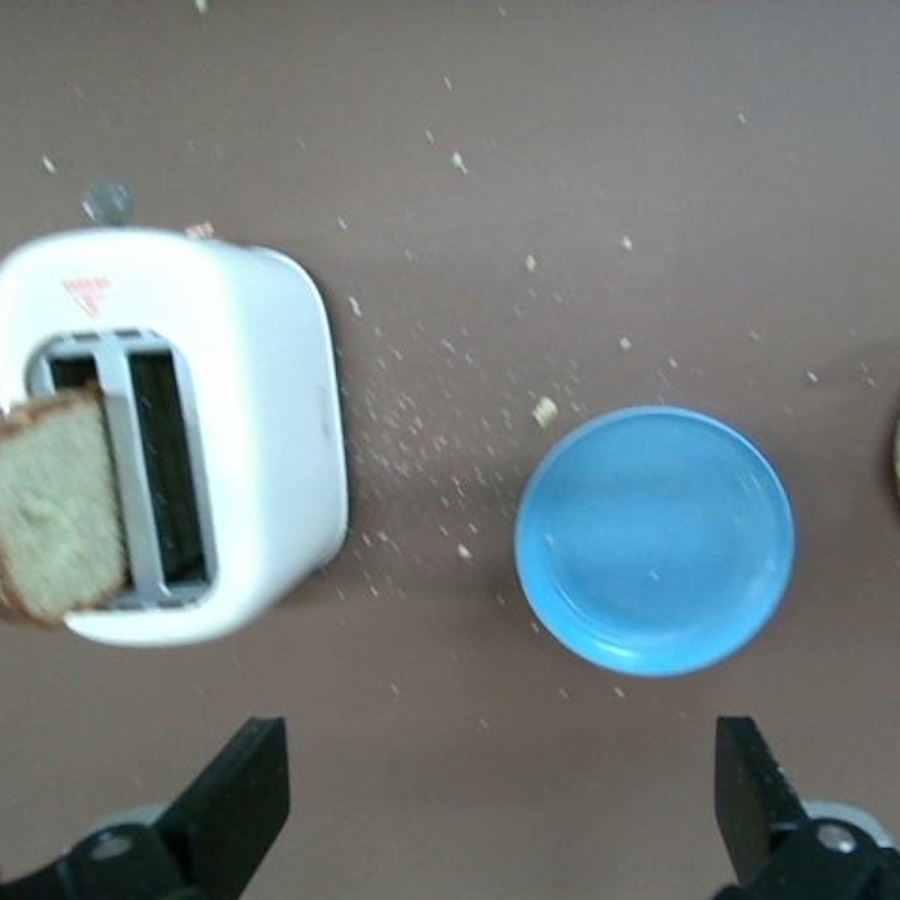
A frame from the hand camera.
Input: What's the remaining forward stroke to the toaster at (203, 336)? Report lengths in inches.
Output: 8.3 in in the pointing direction.
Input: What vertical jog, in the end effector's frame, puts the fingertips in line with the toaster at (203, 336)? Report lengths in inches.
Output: Move the gripper 4.2 in up.
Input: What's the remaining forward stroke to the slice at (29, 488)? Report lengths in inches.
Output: 6.7 in in the pointing direction.
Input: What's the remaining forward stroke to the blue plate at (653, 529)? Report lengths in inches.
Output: 14.6 in in the pointing direction.
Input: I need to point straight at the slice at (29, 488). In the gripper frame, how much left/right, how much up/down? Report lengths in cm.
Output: The gripper should go 23.0 cm to the left and 3.4 cm up.
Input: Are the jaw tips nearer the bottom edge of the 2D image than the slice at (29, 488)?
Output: Yes.
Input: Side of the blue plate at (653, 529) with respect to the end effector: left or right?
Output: From what I can see, right.
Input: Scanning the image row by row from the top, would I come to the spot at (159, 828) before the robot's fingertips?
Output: No.
